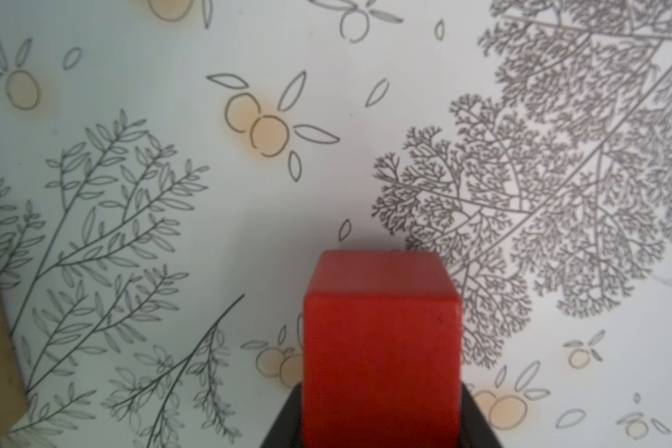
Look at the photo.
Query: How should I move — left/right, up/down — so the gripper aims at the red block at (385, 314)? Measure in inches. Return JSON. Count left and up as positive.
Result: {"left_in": -0.1, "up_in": 1.3}
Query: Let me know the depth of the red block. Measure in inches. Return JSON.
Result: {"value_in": 2.9}
